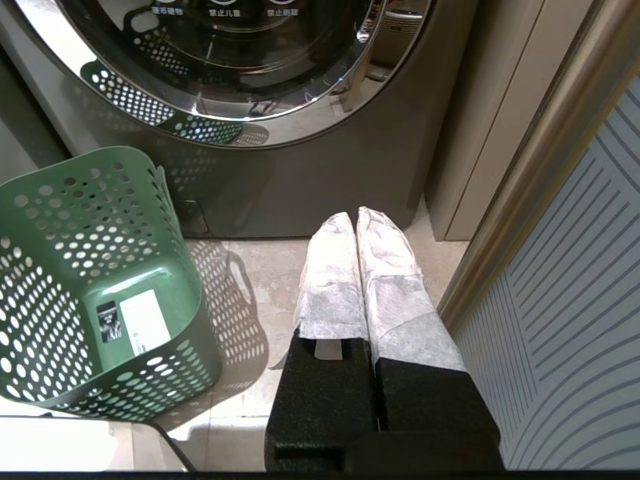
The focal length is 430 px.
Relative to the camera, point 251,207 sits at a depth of 859 mm.
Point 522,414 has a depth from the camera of 396 mm.
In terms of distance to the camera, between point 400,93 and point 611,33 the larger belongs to point 400,93.
